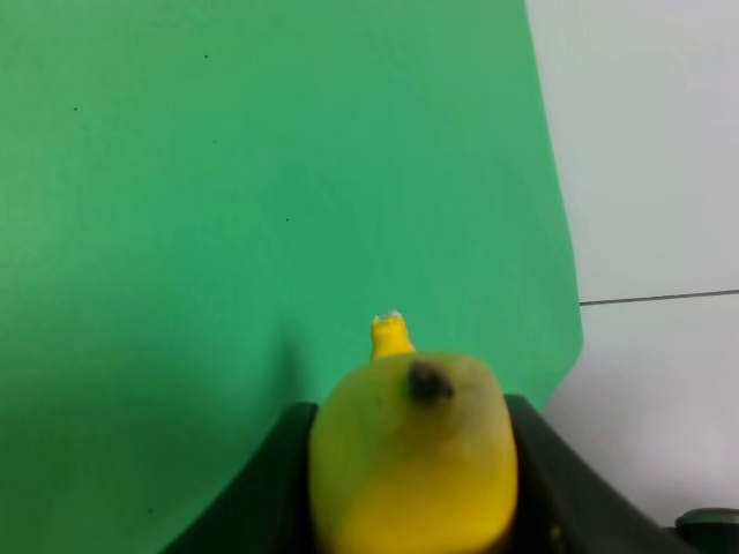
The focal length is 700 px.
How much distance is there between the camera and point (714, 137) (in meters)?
0.467

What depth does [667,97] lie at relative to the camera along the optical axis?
0.467 m

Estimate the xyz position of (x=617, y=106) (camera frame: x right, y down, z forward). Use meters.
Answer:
(0.167, -0.111, 0.476)

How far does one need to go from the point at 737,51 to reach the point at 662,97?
50mm

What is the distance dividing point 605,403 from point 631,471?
62mm

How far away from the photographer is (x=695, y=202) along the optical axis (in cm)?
48.4

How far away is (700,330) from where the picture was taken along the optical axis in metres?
0.512

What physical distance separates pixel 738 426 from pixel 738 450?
1.9cm

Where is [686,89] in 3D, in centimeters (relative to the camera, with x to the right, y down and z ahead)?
(20.7, -11.9, 46.2)

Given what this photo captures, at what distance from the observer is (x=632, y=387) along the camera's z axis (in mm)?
538

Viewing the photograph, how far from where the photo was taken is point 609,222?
1.659 feet

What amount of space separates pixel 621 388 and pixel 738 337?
3.50 inches

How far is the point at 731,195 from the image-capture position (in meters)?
0.477

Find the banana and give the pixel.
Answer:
(411,450)

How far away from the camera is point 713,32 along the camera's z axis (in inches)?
17.66
